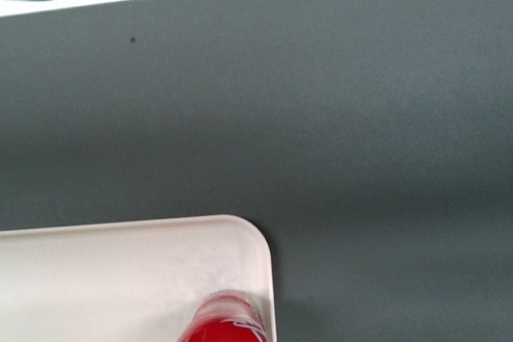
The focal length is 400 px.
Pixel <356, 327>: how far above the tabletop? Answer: It's 0.0 centimeters up.
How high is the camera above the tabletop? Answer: The camera is at 30.2 centimeters.
